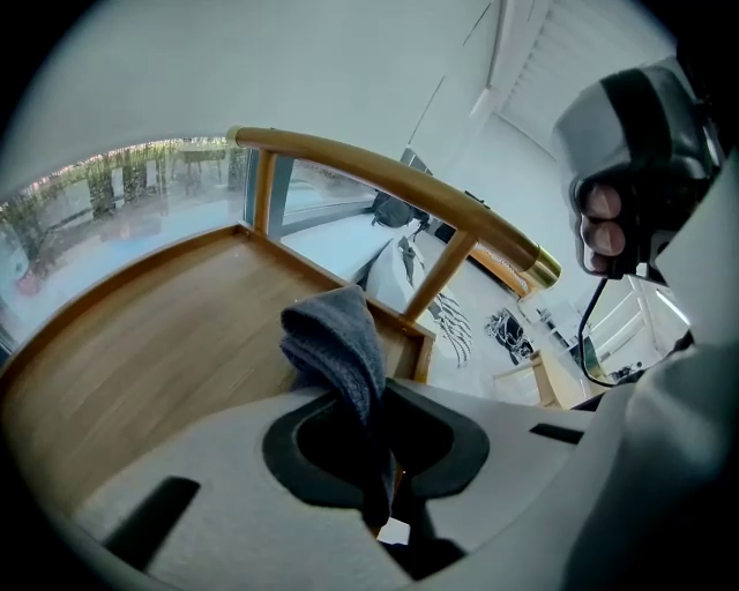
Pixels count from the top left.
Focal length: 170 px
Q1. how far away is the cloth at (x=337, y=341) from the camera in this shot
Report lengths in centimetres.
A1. about 9.2 cm

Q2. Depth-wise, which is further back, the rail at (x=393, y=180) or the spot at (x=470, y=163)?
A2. the spot at (x=470, y=163)

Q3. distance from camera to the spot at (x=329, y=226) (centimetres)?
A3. about 90.8 cm

